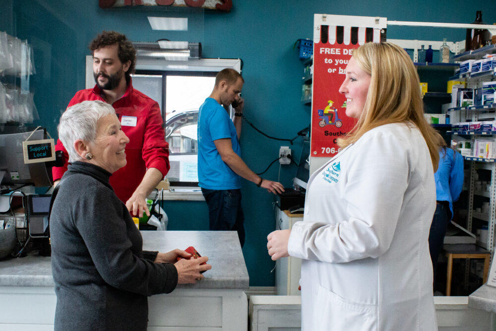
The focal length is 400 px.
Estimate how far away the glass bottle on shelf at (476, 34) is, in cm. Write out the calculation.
Edges: (478, 10), (477, 49)
Physical size: about 35.5 cm
Size in the image = sqrt((478 - 477)^2 + (49 - 10)^2) = 39 px
Distance from the camera = focal length * physical size / size in the image = 400 * 35.5 / 39 = 364.1 cm
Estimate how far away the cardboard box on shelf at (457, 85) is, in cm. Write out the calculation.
Edges: (446, 86), (465, 86)
Physical size: about 17.1 cm
Size in the image = 465 - 446 = 19 px
Distance from the camera = focal length * physical size / size in the image = 400 * 17.1 / 19 = 360.0 cm
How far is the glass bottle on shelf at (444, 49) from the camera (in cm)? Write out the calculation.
Edges: (444, 38), (444, 63)
Physical size: about 24.2 cm
Size in the image = 63 - 38 = 25 px
Distance from the camera = focal length * physical size / size in the image = 400 * 24.2 / 25 = 387.2 cm
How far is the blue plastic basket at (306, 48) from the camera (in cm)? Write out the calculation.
Edges: (303, 38), (303, 60)
Physical size: about 20.3 cm
Size in the image = 60 - 38 = 22 px
Distance from the camera = focal length * physical size / size in the image = 400 * 20.3 / 22 = 369.1 cm
